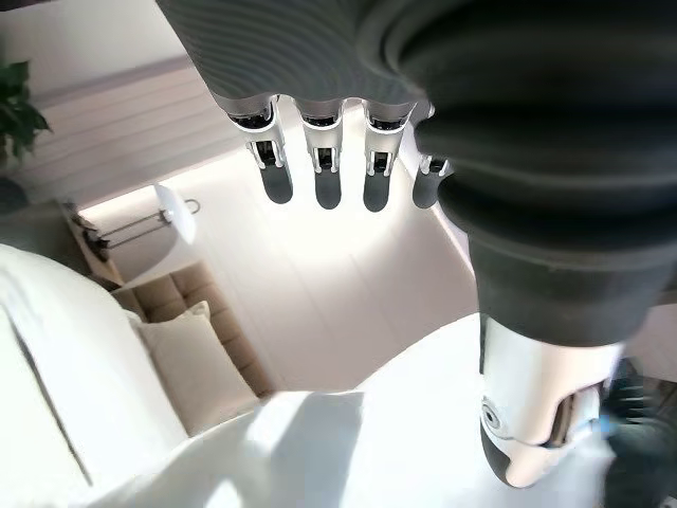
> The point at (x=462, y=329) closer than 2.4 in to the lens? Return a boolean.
False
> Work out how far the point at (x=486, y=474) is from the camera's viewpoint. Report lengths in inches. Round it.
The point at (x=486, y=474) is at a depth of 4 in.
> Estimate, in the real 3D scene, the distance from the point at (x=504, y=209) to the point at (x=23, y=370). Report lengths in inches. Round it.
Straight-line distance, the point at (x=504, y=209) to the point at (x=23, y=370): 38 in.
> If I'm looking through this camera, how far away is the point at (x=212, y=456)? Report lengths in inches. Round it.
The camera sees the point at (x=212, y=456) at a depth of 5 in.
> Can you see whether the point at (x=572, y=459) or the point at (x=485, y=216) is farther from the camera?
Comparing the point at (x=485, y=216) and the point at (x=572, y=459), the more distant object is the point at (x=572, y=459).
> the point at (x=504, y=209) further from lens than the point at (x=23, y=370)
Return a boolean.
False
